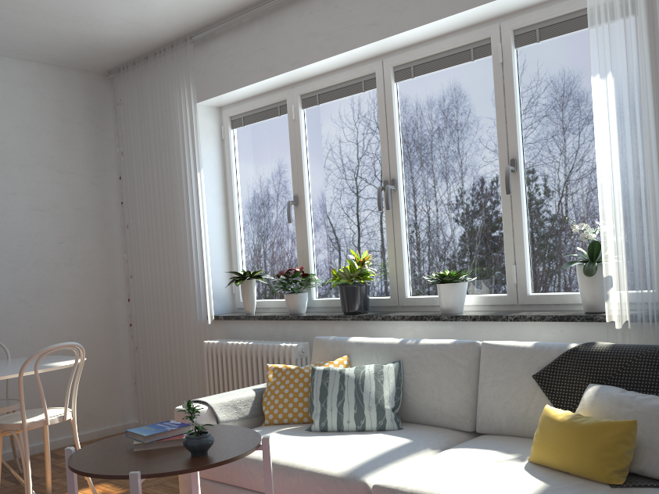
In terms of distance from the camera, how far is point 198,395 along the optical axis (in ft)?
16.2

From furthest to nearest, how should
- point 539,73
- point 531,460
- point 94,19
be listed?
point 94,19 > point 539,73 > point 531,460

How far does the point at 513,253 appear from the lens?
11.7 feet

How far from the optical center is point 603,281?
3120 millimetres

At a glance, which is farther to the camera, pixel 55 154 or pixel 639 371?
pixel 55 154

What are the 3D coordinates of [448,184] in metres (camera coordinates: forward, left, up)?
(3.88, -0.66, 0.34)

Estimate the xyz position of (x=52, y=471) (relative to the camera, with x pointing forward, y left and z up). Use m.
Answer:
(4.49, 1.82, -1.48)

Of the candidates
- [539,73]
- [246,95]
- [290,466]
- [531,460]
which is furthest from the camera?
[246,95]

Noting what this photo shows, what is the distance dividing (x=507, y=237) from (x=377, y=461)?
1465 millimetres

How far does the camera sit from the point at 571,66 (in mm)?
3398

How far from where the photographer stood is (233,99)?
4.93 m

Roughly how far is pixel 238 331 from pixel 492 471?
8.54 ft

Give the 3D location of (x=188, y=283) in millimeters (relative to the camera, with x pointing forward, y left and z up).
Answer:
(4956, 1015, -261)

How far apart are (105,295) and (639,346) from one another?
414 cm

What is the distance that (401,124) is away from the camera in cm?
408

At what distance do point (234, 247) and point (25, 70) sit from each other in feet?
6.74

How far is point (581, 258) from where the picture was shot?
3264 millimetres

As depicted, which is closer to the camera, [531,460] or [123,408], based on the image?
[531,460]

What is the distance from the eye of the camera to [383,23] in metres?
3.83

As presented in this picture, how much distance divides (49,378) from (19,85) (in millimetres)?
2187

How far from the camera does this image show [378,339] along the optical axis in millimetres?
3522

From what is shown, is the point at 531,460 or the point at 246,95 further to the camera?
the point at 246,95

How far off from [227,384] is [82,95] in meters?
2.67
